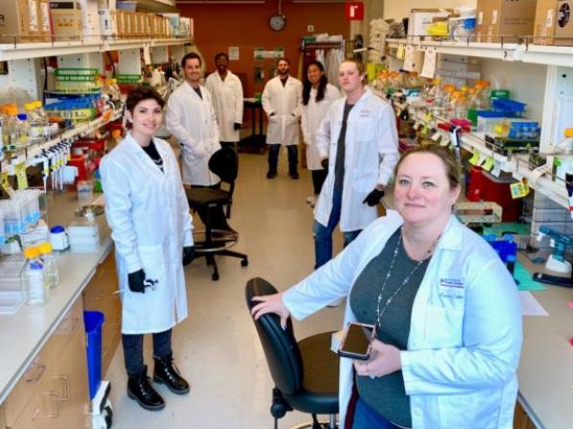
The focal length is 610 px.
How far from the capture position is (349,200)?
13.4ft

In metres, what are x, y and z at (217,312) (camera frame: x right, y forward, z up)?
(-0.48, 4.23, -0.68)

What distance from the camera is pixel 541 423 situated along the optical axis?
1708 mm

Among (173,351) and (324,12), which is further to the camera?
(324,12)

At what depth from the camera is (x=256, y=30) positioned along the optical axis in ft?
40.6

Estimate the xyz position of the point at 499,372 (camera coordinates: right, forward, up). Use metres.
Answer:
(0.55, 1.59, -0.40)

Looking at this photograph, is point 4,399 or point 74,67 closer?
point 4,399

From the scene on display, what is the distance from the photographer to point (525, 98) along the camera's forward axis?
3744 millimetres

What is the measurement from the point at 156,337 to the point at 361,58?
23.2 ft

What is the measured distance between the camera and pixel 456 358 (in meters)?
1.63

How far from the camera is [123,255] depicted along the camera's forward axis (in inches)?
110

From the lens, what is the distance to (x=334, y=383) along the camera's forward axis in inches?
89.3

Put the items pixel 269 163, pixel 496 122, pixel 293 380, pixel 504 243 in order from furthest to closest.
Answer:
pixel 269 163 > pixel 496 122 > pixel 504 243 > pixel 293 380

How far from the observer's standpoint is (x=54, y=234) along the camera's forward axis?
2.97m

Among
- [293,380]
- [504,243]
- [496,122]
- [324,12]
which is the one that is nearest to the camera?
[293,380]

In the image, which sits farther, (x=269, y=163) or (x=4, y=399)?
(x=269, y=163)

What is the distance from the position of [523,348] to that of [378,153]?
218 cm

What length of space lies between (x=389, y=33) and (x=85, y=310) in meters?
4.69

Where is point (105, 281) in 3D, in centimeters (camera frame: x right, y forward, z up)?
(-99, 333, -37)

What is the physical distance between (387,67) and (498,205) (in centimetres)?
391

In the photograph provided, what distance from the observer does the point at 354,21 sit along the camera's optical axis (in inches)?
423

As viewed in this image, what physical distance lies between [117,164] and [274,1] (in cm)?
1023

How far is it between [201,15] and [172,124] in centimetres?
765
